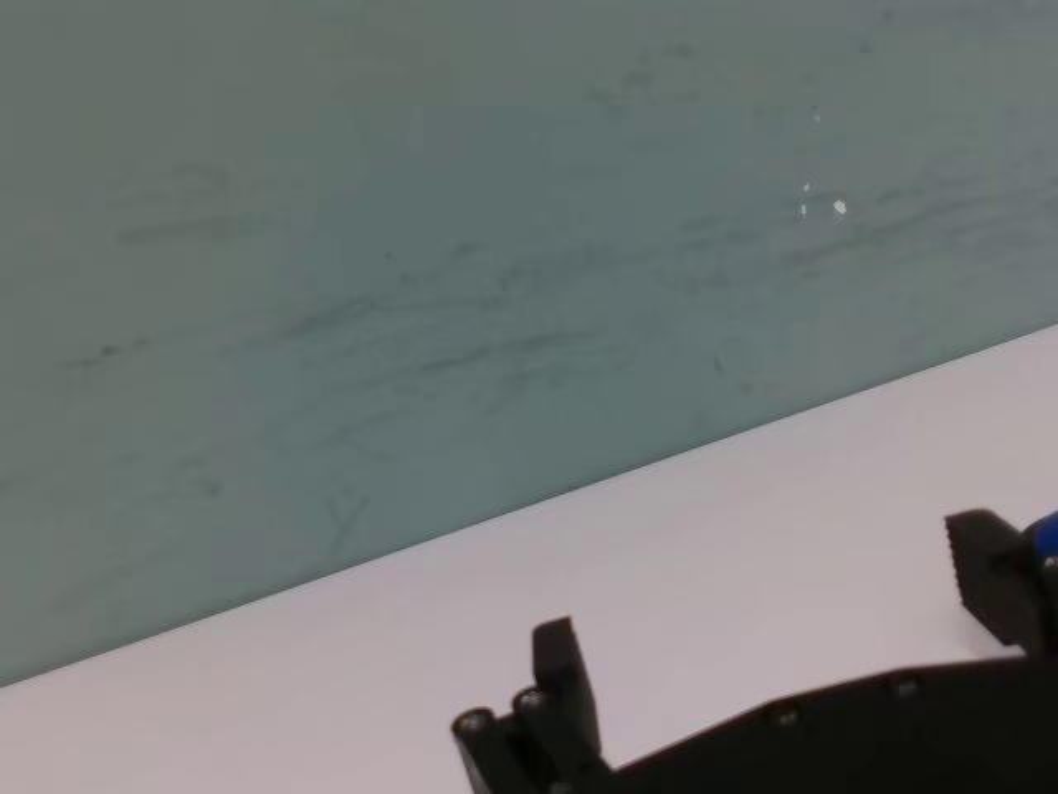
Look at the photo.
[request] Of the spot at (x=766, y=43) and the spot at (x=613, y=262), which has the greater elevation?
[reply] The spot at (x=766, y=43).
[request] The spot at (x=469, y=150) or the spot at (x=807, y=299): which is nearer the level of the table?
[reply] The spot at (x=807, y=299).
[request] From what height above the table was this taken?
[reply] 21.4 cm.
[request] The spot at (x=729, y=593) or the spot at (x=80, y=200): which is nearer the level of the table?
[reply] The spot at (x=729, y=593).
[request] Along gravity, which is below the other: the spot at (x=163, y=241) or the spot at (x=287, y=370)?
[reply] The spot at (x=287, y=370).
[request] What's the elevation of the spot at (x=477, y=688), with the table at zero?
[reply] 0.0 cm.
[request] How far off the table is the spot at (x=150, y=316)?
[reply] 17.3 cm.
